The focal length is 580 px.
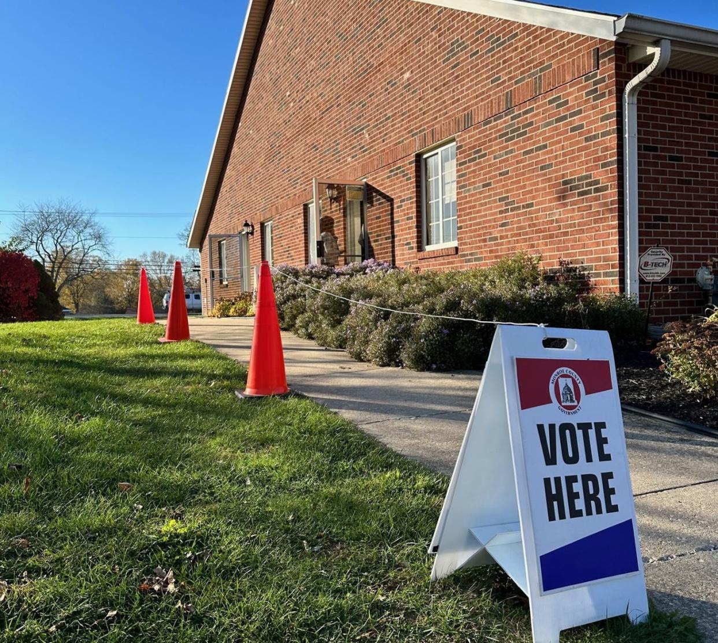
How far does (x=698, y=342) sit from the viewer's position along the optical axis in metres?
4.59

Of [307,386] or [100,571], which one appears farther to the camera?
[307,386]

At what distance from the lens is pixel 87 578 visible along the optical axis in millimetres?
2105

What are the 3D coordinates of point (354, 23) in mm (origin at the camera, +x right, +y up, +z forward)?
(-95, 5760, 11289)

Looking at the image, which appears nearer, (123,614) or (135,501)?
(123,614)

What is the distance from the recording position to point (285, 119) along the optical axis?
14867mm

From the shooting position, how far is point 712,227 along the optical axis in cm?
659

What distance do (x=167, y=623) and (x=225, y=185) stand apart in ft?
65.0

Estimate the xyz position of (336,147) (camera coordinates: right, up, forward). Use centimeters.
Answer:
(-48, 365, 1221)

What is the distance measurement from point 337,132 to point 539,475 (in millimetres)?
11157

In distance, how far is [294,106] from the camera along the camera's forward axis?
14.3m

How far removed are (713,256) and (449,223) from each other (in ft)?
12.3

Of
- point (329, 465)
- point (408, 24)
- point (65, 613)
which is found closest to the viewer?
point (65, 613)

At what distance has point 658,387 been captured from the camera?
497cm

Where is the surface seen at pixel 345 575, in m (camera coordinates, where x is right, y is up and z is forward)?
(-0.05, -0.96, 2.19)

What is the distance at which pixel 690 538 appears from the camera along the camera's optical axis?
2543 mm

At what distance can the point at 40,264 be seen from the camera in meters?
15.7

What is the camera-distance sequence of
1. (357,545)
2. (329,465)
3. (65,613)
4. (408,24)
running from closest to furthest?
(65,613) < (357,545) < (329,465) < (408,24)

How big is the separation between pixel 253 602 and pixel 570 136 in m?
6.20

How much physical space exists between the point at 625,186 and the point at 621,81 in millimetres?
1083

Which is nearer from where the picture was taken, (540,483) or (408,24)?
(540,483)

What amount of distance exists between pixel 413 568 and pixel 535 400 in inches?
32.6

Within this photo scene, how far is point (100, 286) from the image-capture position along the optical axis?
6544 centimetres
